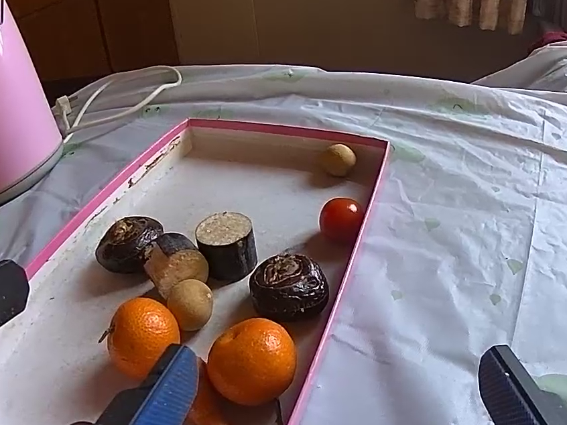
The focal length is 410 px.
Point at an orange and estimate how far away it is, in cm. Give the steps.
Pixel: (253, 358)
Edges: (226, 330), (280, 394)
Size in the image = √((280 − 226)² + (394 − 330)²) = 84 px
Actual size ≈ 3.6 cm
Depth = focal length × actual size ÷ size in the image = 410 × 3.6 ÷ 84 = 17.6 cm
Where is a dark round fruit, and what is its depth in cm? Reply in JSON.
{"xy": [122, 252], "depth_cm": 22.4}
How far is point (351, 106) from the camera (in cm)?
42.2
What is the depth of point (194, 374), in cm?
11.0
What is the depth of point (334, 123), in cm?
39.1
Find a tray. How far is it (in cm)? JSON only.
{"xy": [44, 373], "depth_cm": 17.9}
